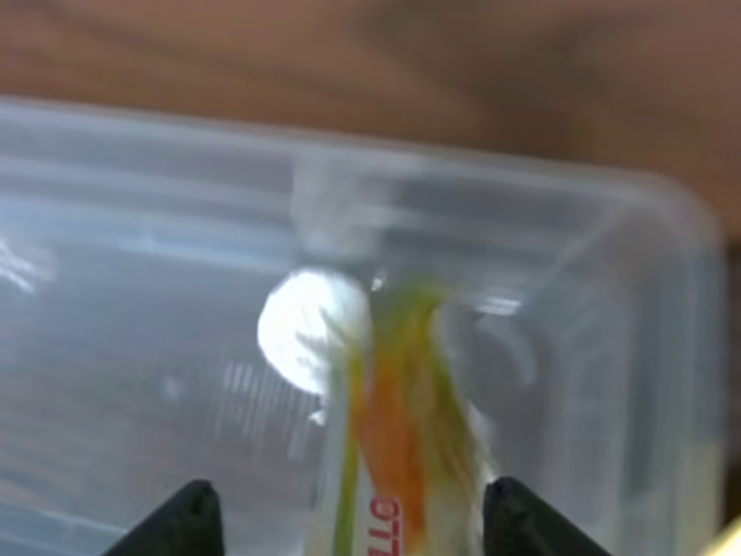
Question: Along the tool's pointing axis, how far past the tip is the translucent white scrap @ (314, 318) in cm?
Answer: 11.6

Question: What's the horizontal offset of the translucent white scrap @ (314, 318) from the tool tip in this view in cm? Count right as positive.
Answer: -1.2

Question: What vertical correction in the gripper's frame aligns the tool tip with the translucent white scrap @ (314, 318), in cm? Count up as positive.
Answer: -2.4

